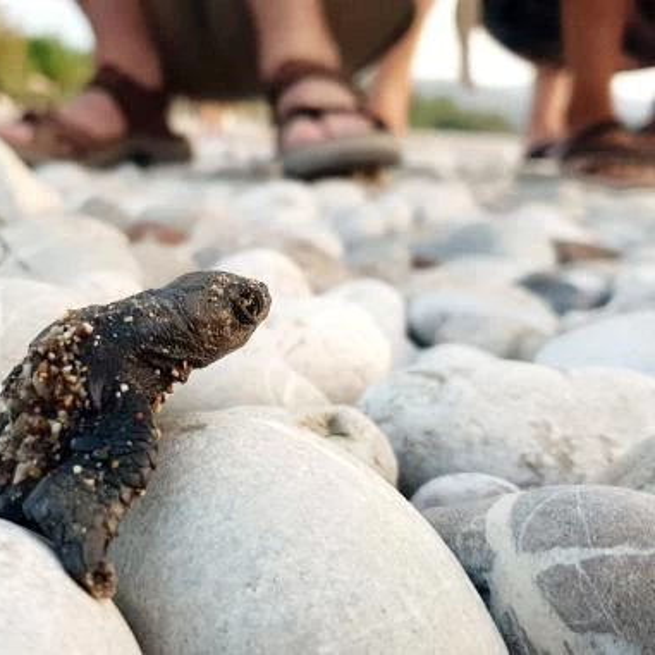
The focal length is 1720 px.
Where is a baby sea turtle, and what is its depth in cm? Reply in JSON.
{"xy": [97, 413], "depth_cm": 24.4}
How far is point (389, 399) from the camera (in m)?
0.316
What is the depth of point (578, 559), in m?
0.243
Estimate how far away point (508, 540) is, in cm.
25.2
